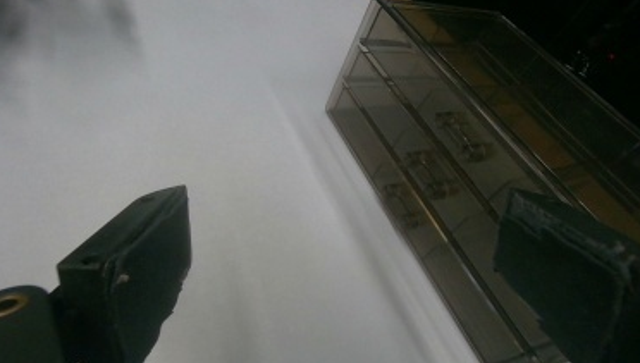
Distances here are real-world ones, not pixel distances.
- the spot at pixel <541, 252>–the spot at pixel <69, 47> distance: 34 centimeters.
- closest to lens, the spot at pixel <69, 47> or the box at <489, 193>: The box at <489, 193>.
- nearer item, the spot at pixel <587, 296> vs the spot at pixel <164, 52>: The spot at pixel <587, 296>.
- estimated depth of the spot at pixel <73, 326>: 6 centimeters.
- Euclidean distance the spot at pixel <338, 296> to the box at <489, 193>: 10 centimeters.
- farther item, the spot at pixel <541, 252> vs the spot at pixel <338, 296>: The spot at pixel <338, 296>.
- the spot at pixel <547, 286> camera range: 8 centimeters.
